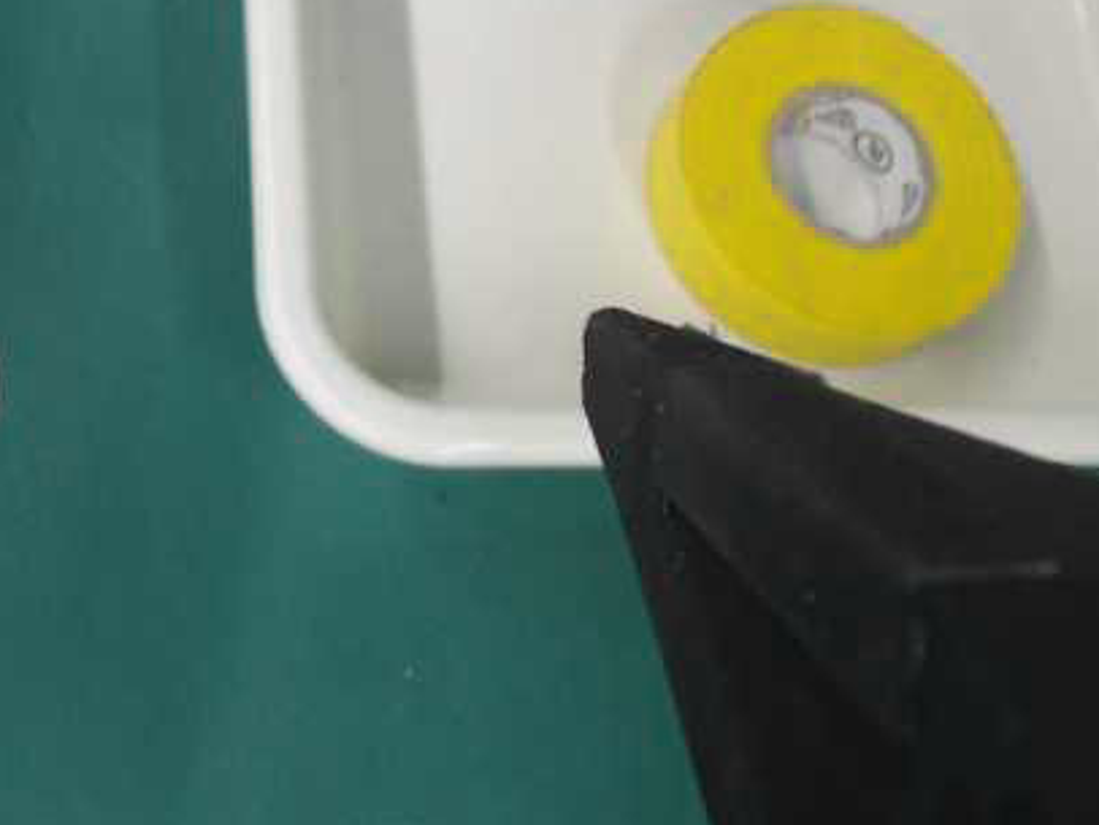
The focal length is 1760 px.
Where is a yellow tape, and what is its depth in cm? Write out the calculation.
Position in the image: (816, 101)
Opposite edges: (705, 62), (963, 320)
Size in pixels = √((963 - 705)² + (320 - 62)²) = 365 px
True size ≈ 7.1 cm
Distance = focal length × true size / size in pixels = 1760 × 7.1 / 365 = 34.2 cm
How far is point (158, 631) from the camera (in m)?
0.309
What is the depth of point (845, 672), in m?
0.097
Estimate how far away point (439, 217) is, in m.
0.350
